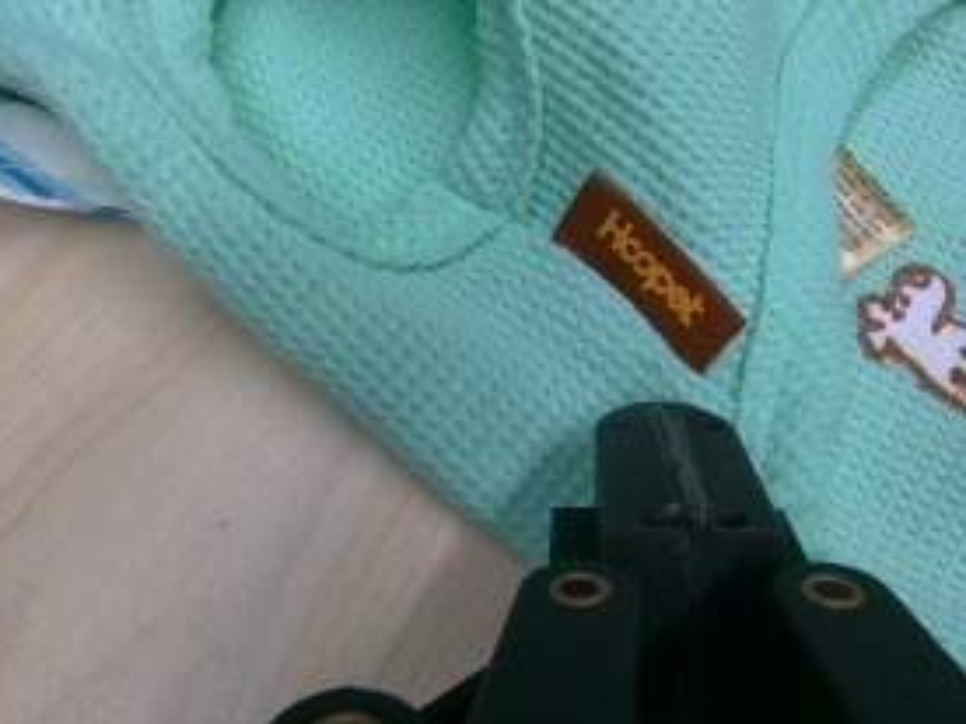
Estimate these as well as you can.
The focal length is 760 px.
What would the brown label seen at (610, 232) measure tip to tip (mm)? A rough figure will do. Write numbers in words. twenty-seven millimetres
